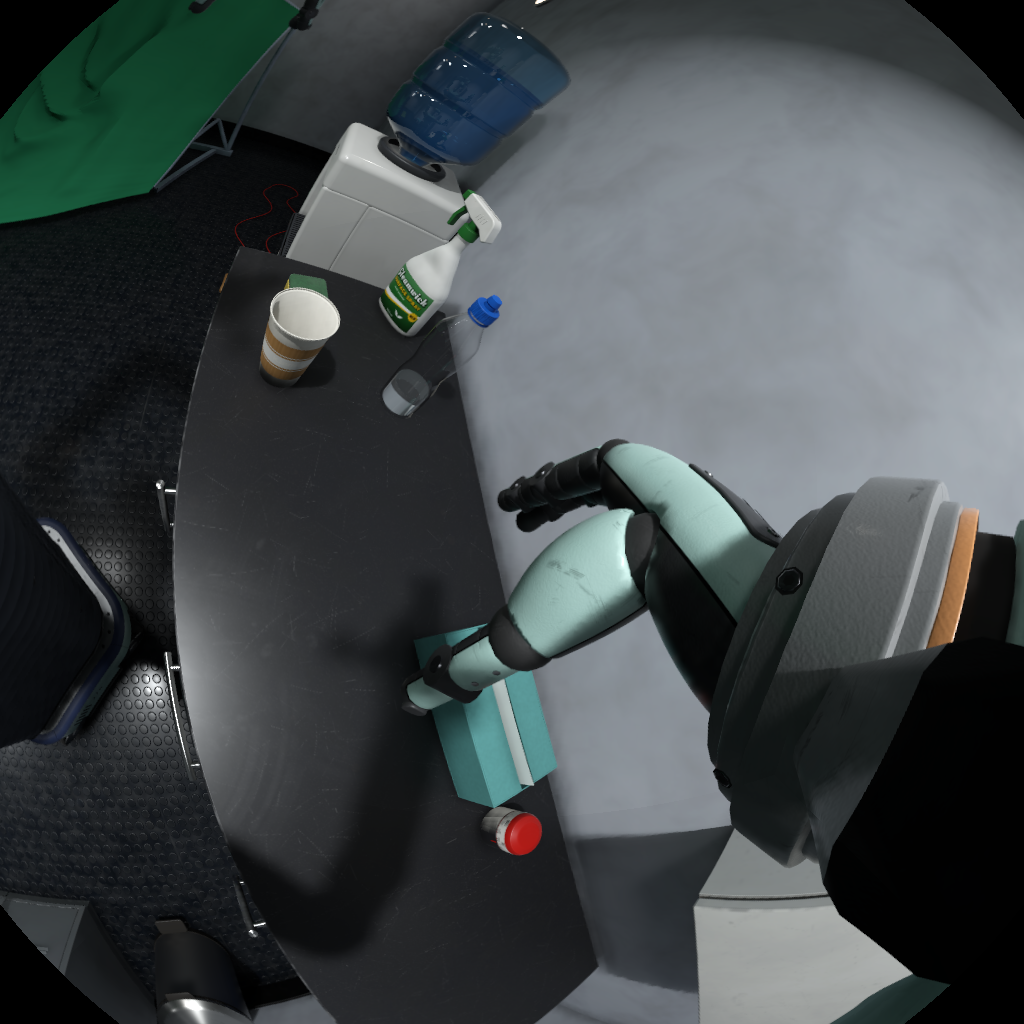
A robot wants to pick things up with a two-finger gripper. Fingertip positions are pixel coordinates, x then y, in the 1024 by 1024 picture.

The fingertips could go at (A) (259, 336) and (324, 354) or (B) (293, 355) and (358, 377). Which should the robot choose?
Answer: A

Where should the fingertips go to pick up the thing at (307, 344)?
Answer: [[258, 336], [324, 358]]

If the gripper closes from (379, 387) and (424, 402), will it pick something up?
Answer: Yes

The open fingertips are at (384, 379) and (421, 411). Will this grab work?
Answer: Yes

